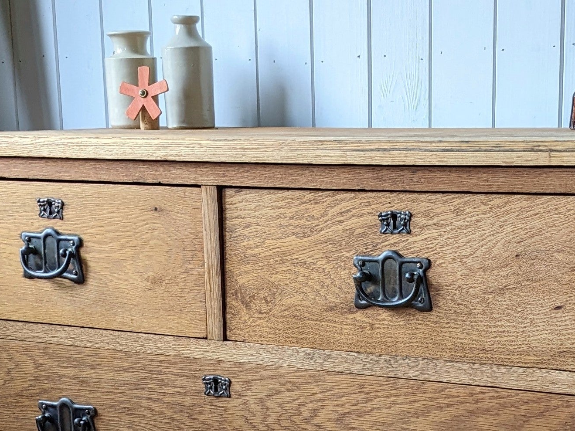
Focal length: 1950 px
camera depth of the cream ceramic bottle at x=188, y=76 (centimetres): 289
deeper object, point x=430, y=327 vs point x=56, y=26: point x=56, y=26
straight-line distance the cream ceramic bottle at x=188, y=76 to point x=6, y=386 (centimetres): 56
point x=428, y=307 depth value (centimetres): 234
